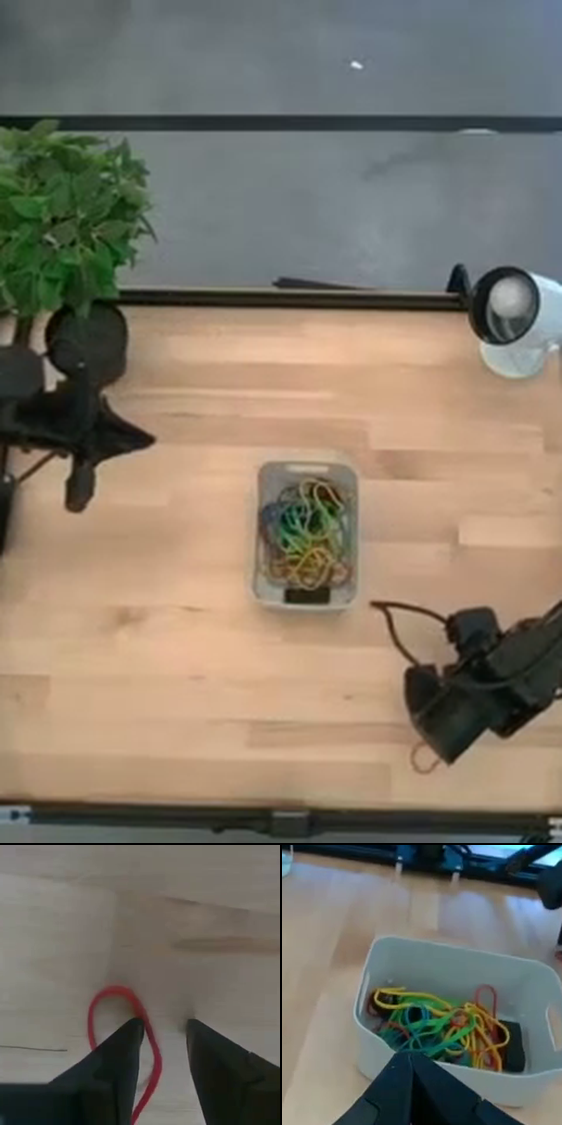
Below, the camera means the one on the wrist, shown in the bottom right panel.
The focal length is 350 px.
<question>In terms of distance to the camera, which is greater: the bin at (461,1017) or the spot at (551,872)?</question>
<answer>the spot at (551,872)</answer>
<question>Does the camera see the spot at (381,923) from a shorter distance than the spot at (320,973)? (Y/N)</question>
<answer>N</answer>
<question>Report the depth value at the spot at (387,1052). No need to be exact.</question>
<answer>~0.30 m</answer>
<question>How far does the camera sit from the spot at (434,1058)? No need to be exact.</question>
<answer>~0.35 m</answer>
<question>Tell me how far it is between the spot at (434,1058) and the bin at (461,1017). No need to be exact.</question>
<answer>~0.05 m</answer>
